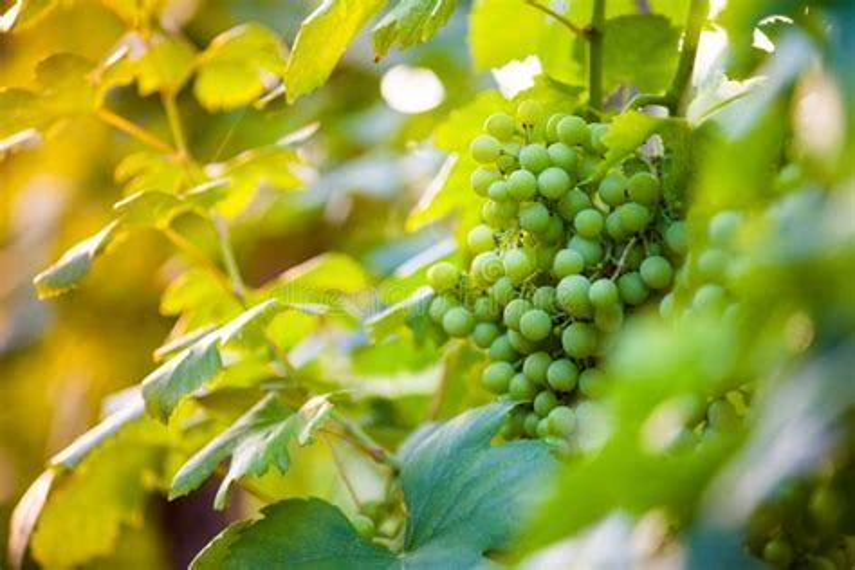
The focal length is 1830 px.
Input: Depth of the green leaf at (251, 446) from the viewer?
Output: 0.906m
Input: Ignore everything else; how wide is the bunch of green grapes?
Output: 0.114m
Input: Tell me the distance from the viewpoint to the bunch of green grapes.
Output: 0.866m
